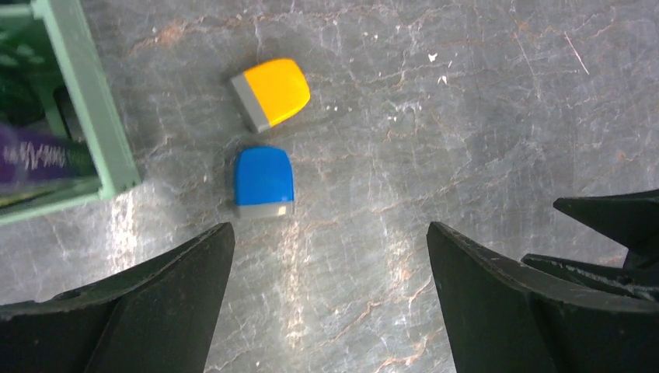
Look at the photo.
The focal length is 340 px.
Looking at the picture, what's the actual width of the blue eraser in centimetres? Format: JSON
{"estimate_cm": 4.2}

